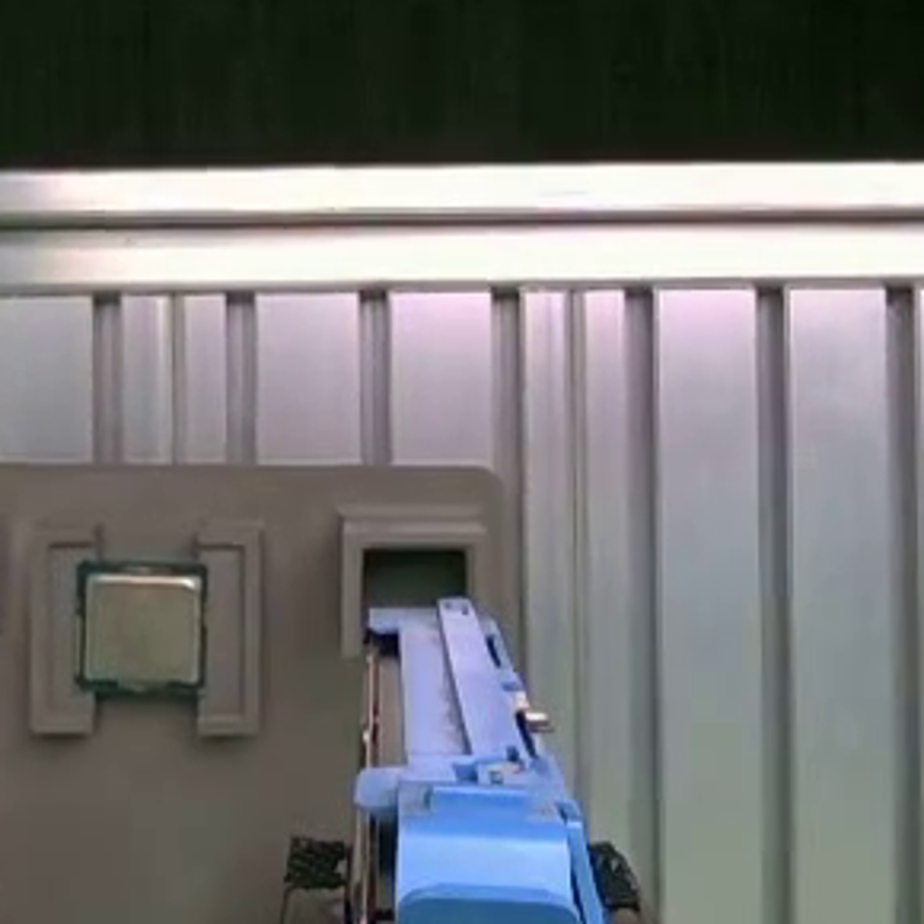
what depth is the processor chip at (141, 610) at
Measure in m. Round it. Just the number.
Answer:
0.35
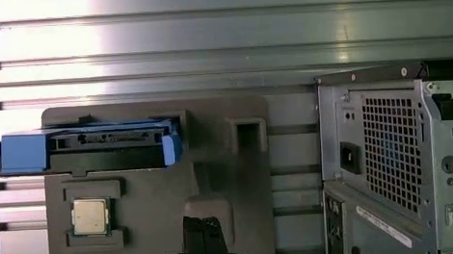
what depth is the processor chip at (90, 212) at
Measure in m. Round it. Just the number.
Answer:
0.35
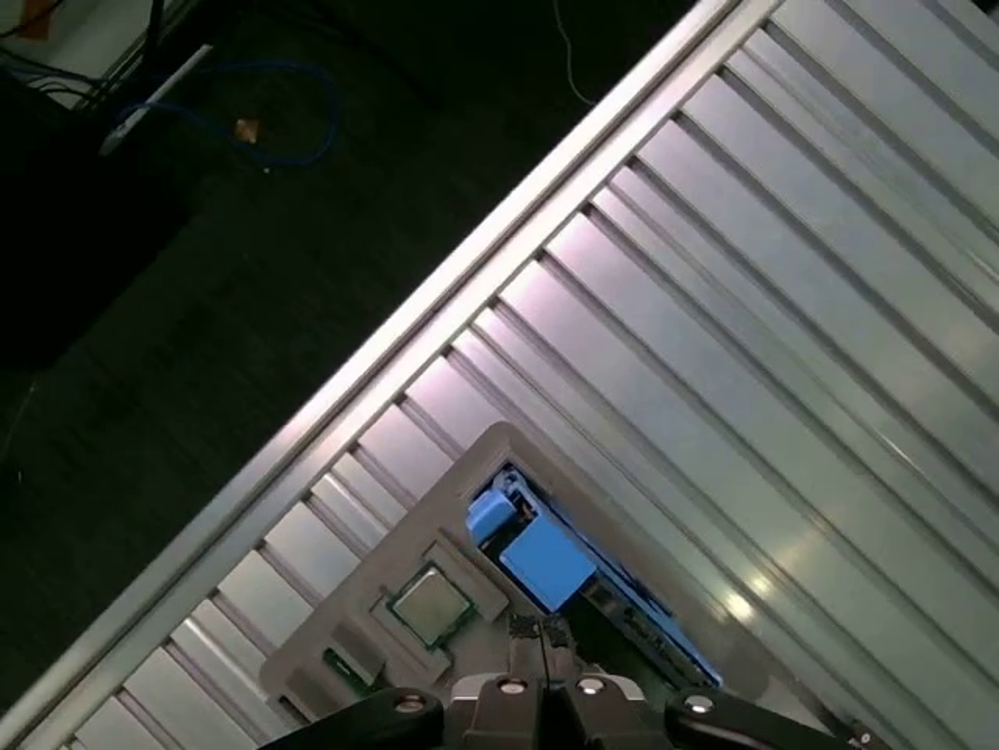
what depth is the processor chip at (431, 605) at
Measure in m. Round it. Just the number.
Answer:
0.34
